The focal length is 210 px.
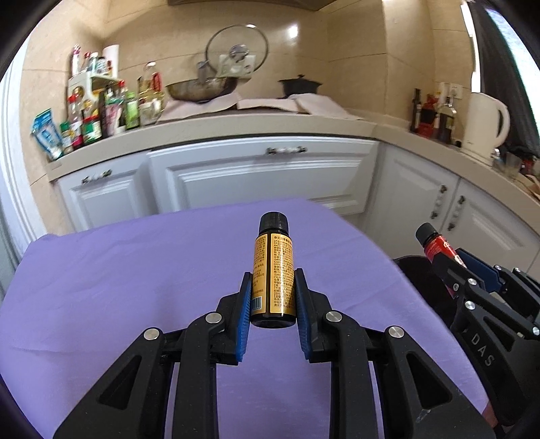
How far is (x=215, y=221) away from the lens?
1.203 feet

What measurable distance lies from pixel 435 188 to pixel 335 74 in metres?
0.90

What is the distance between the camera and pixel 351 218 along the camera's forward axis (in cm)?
88.2

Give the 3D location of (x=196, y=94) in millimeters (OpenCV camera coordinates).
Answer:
(-280, -485, 610)

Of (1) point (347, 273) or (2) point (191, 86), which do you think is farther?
(2) point (191, 86)

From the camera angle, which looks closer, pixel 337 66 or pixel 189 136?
pixel 189 136

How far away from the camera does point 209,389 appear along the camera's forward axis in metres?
0.04

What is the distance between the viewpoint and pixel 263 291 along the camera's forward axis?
3.94 inches

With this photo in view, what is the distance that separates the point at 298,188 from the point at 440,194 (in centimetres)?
46.8

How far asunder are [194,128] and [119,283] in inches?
17.13

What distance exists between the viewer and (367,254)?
0.30 m

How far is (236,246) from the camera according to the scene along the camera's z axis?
315 mm

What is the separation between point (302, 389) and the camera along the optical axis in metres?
0.14

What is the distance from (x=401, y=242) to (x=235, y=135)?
69.3cm

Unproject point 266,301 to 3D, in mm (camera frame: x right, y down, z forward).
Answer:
(-3, 36, 96)

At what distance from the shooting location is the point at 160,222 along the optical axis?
1.166 feet

